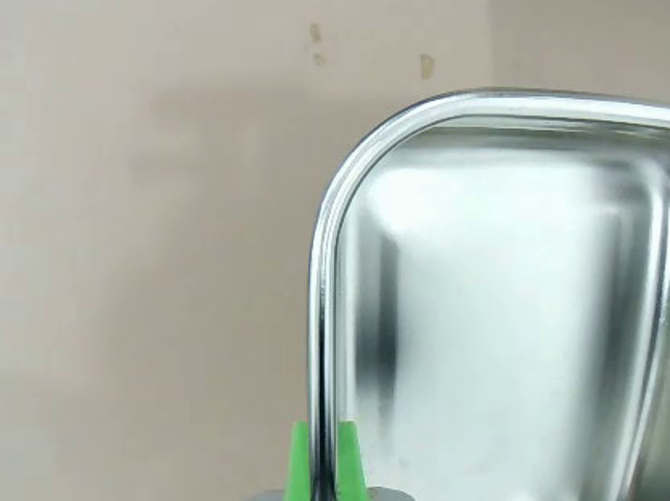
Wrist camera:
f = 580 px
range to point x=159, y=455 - 33.2 centimeters
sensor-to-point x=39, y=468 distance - 33.8 centimeters
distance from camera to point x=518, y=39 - 28.6 centimeters
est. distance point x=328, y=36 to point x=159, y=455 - 26.1 centimeters
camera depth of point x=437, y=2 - 28.5 centimeters
